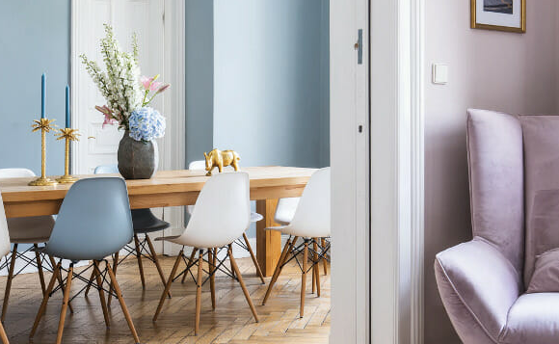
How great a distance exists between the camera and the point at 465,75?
2651 millimetres

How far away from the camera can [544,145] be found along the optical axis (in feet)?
8.26

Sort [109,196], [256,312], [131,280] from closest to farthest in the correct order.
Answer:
1. [109,196]
2. [256,312]
3. [131,280]

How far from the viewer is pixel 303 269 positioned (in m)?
3.71

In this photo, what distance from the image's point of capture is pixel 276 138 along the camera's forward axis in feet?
18.3

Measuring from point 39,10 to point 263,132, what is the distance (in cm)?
185

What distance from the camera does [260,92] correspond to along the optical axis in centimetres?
548

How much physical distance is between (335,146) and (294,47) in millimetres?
3065

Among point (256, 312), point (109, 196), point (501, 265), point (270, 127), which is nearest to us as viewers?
point (501, 265)

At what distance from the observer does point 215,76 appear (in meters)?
5.25

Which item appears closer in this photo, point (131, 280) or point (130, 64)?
point (130, 64)

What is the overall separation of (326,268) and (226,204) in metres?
1.55

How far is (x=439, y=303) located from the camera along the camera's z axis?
2624 millimetres

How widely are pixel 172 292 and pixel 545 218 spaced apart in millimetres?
2360

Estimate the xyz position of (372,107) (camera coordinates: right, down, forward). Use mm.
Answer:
(340, -236, 2543)

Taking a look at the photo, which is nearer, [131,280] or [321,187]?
[321,187]

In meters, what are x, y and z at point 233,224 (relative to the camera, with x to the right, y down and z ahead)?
(-0.22, 0.25, 3.37)

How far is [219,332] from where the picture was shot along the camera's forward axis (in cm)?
333

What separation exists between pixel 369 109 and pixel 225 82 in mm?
2876

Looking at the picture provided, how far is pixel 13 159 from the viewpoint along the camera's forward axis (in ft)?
16.2

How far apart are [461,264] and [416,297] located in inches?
19.0

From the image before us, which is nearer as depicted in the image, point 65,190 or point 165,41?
point 65,190

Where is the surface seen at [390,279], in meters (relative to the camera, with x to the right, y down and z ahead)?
(0.40, 0.38, 2.49)
